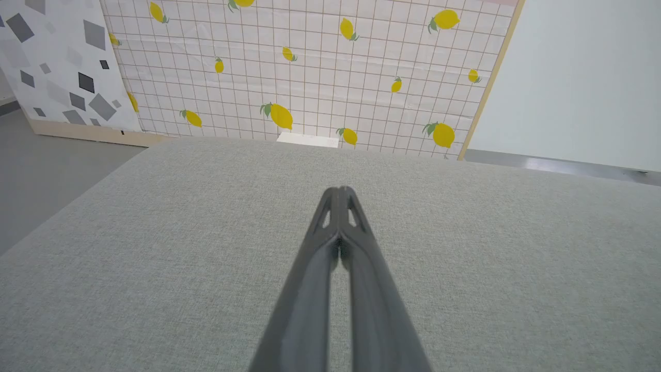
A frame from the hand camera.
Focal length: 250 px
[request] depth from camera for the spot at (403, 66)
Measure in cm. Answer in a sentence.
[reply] The distance from the camera to the spot at (403, 66) is 77.9 cm.
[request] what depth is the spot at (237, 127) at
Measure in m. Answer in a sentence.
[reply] The depth of the spot at (237, 127) is 0.942 m.
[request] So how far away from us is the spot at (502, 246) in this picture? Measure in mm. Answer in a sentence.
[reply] The spot at (502, 246) is at a depth of 248 mm.
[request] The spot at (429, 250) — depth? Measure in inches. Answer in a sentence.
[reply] From where the picture was taken, the spot at (429, 250) is about 9.4 in away.
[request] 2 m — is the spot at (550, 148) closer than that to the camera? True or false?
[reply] True.
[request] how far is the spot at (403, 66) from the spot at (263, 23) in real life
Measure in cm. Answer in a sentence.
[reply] The straight-line distance between the spot at (263, 23) and the spot at (403, 66) is 44.0 cm.
